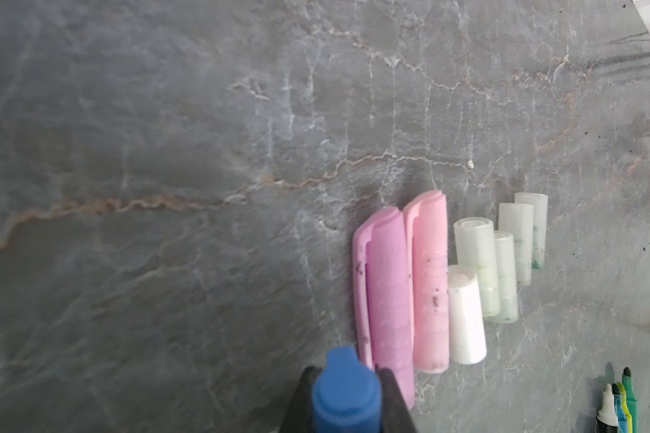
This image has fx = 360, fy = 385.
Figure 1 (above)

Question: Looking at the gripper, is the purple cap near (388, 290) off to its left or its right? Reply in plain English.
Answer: Compared with the jaws, the purple cap near (388, 290) is off to the right.

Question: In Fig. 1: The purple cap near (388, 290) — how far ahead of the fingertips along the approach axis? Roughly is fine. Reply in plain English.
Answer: Only counting the approach direction, the purple cap near (388, 290) is forward of the fingertip plane by 22 millimetres.

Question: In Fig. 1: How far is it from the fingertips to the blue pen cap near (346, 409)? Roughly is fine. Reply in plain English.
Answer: The gap from the gripper tips to the blue pen cap near (346, 409) is around 31 millimetres.

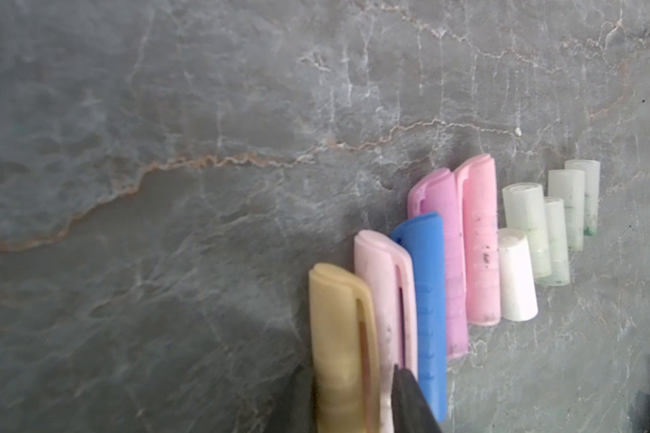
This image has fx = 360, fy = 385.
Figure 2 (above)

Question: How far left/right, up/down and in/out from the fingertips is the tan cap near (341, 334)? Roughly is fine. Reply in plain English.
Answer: Relative to the jaws and in their own frame, the tan cap near (341, 334) is 2 millimetres left, 13 millimetres up and 5 millimetres forward.

